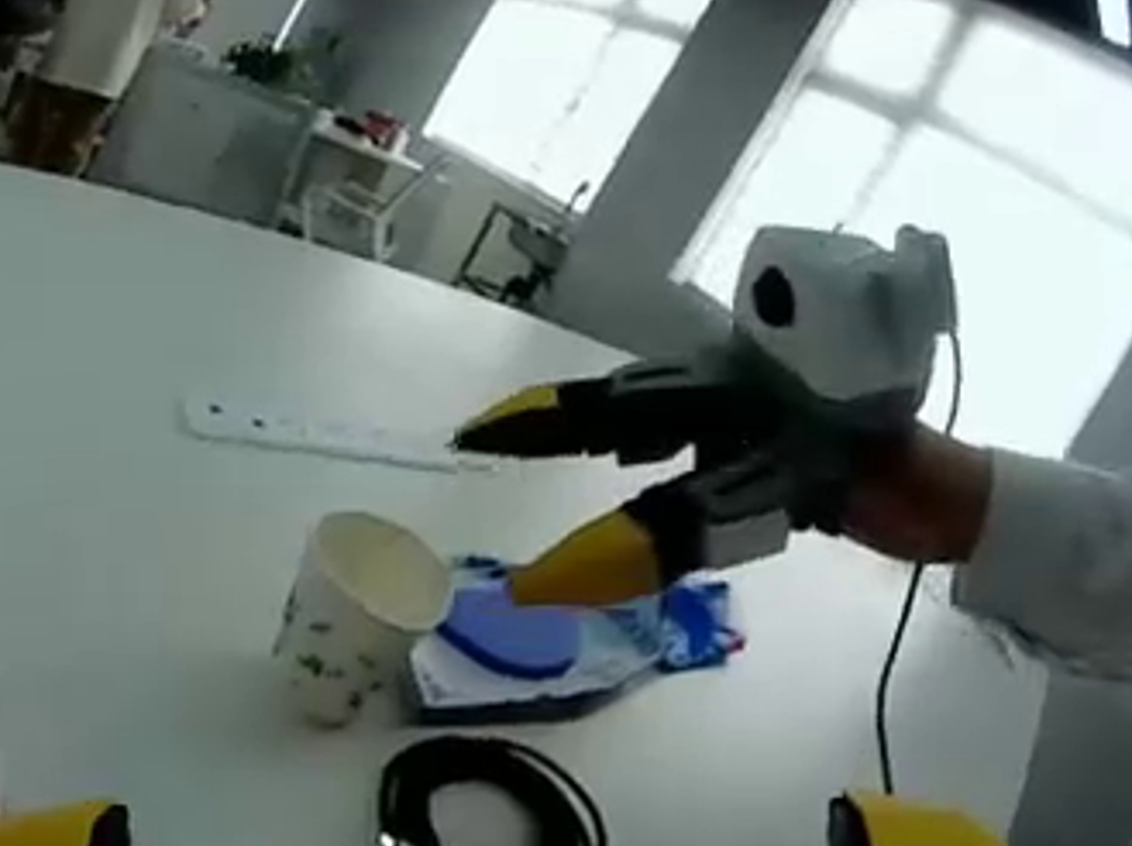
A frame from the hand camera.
[request] Would it be wrong to say the white power strip is in the right half of the picture?
[reply] yes
[request] If only the right half of the picture were blacked out, would the paper cup be mostly blacked out too?
[reply] no
[request] When handing tools across in bottom-to-top image order, which of the paper cup or the white power strip passes over first?
[reply] the paper cup
[request] A list sorted from nearest to farthest from the camera puts the white power strip before the paper cup. Is that order wrong or correct?
[reply] wrong
